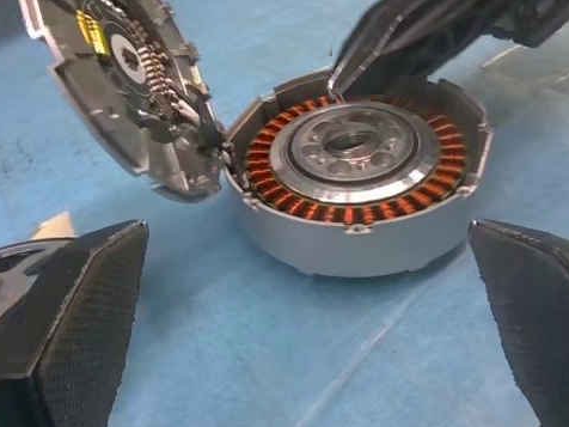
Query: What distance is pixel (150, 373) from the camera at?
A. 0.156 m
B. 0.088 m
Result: A.
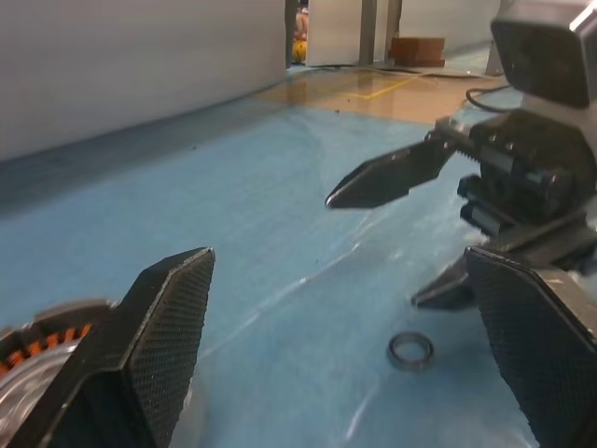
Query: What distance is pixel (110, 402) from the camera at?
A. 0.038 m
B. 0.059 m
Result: B.
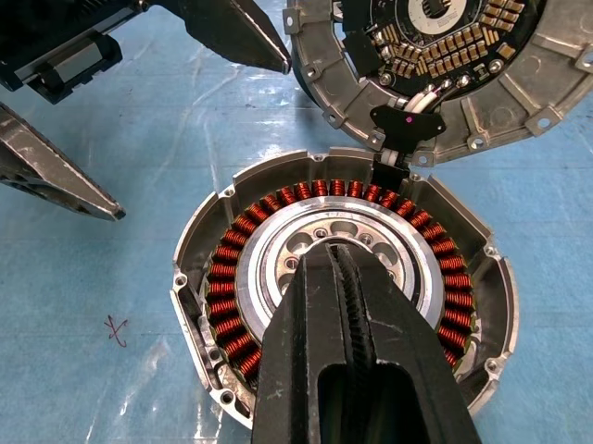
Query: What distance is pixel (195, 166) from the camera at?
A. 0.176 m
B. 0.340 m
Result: A.
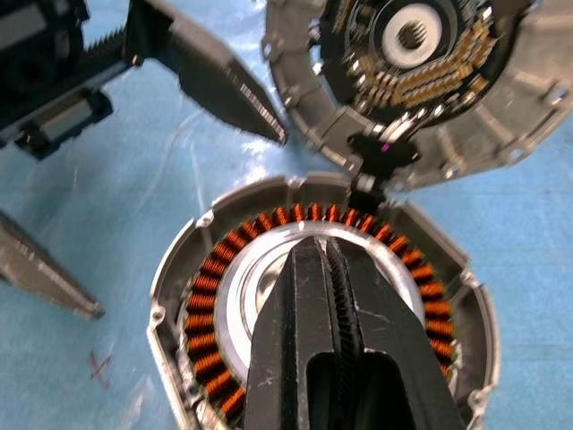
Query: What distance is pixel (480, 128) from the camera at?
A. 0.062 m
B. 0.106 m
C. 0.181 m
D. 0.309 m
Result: B.
